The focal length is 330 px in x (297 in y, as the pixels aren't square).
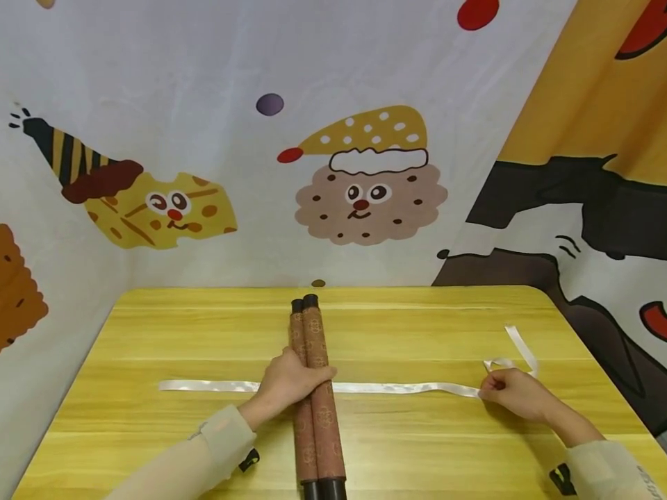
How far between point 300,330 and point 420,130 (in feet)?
1.407

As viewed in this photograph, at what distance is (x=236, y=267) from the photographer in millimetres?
719

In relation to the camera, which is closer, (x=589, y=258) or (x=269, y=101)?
(x=269, y=101)

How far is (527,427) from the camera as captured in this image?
1.969ft

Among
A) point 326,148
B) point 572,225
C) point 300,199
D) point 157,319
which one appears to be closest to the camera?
point 326,148

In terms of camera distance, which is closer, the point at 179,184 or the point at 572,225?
the point at 179,184

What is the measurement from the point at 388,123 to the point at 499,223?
0.338m

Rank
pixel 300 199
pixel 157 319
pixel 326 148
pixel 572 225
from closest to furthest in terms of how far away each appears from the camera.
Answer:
pixel 326 148
pixel 300 199
pixel 157 319
pixel 572 225

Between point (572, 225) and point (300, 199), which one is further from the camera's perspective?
point (572, 225)

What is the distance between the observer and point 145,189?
1.730ft

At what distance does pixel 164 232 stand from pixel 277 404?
0.409m

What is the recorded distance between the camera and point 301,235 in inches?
25.69

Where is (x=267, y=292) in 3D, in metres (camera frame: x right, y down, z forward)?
(-0.165, 0.118, 0.795)

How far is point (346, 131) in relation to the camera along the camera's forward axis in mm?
494

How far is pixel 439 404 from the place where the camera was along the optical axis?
23.77 inches

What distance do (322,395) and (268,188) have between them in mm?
381

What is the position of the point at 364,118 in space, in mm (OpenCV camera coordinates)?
(44, -212, 484)

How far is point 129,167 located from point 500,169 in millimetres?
611

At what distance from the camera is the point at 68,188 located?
1.619 ft

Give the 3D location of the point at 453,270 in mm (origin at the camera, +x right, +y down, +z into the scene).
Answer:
(267, 52, 771)

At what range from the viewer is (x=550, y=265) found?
805mm

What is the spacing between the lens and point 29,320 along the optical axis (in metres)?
0.477

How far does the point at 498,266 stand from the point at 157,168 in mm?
747
